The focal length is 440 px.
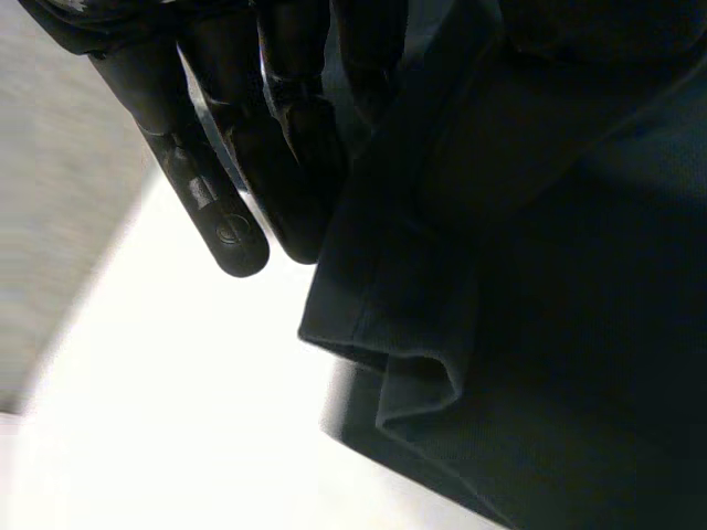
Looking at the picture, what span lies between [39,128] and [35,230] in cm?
13.6

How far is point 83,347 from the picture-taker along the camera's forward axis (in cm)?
57.2

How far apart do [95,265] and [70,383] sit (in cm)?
17.8

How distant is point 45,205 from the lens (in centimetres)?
58.8

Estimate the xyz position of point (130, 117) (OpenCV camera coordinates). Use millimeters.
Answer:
(-320, -217, 616)

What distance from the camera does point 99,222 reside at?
631 mm

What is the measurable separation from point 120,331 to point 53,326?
0.189 m

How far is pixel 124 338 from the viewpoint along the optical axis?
0.515m

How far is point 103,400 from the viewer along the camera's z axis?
0.488 metres

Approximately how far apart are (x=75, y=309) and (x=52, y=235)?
0.372 ft

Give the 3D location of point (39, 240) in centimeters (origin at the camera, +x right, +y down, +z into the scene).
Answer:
(-43.6, -4.0, 59.4)

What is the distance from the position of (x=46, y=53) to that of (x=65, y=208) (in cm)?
19.7

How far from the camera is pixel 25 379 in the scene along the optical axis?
633mm

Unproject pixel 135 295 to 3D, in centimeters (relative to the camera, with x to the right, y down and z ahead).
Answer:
(-27.5, 3.3, 54.1)

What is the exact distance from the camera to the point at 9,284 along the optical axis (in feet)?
1.933

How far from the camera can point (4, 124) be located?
54.0cm

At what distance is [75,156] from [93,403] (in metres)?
0.335

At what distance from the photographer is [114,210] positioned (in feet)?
2.088
